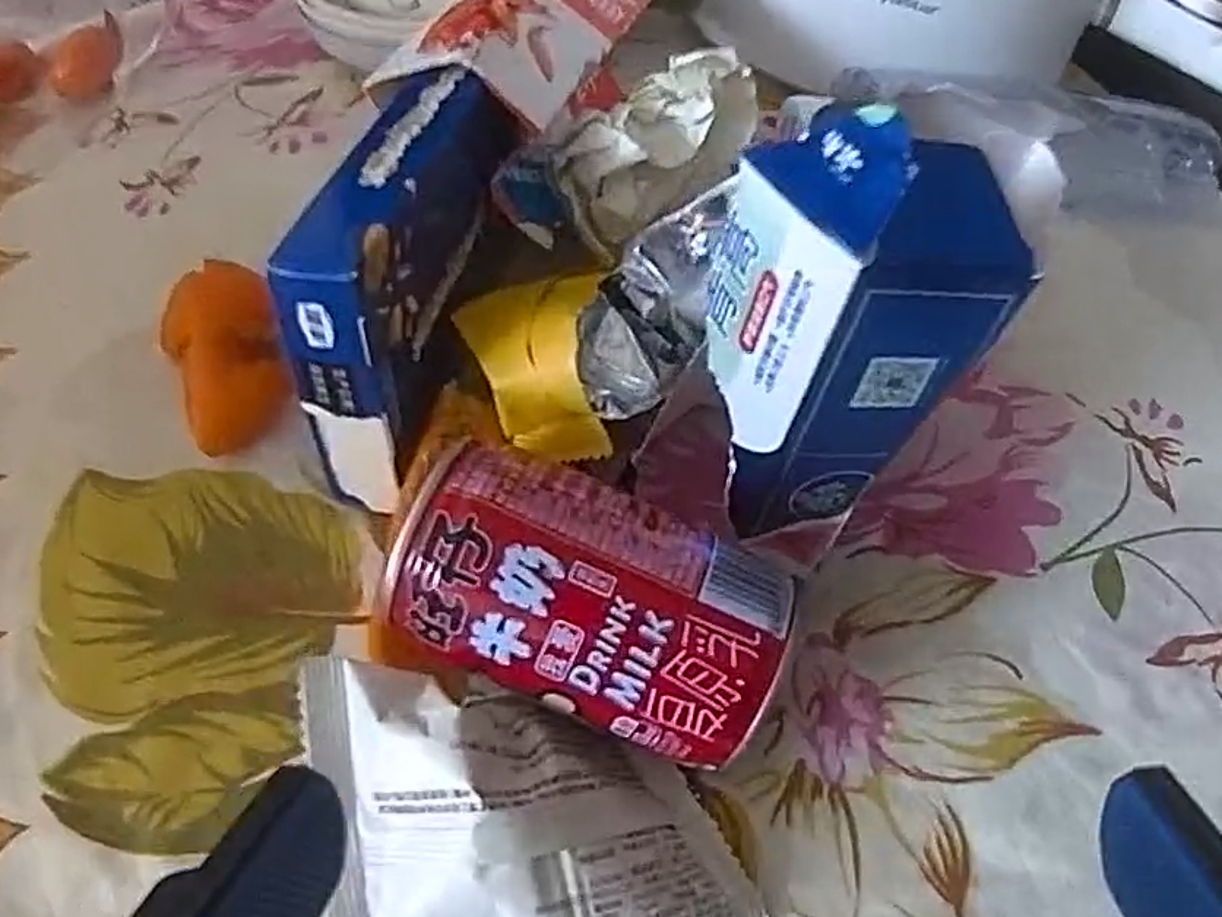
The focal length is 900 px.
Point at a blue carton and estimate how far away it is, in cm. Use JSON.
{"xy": [364, 272], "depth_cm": 17.8}
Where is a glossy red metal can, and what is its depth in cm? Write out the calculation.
Pixel: (535, 575)
Endpoints: (403, 516), (775, 684)
Span in the image = sqrt((775 - 403)**2 + (684 - 516)**2) = 408 px
True span ~ 8.4 cm
Depth = focal length * true span / span in the image = 900 * 8.4 / 408 = 18.5 cm
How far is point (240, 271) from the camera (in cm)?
25.4
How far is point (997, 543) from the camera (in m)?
0.27
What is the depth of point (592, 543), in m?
0.18
